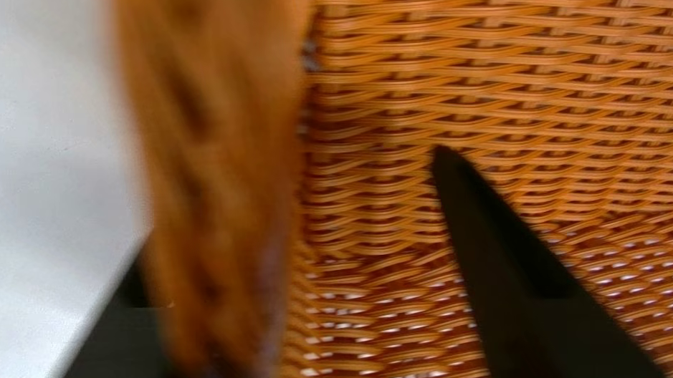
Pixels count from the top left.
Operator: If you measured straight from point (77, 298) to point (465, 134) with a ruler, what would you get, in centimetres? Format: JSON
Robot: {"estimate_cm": 14}
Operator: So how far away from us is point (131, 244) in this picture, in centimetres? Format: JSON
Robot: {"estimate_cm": 15}
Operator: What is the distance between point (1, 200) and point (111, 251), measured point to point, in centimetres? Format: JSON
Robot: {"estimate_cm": 4}
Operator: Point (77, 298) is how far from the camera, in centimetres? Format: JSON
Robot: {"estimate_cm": 15}
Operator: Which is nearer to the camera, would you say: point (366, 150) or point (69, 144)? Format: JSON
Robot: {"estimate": "point (69, 144)"}
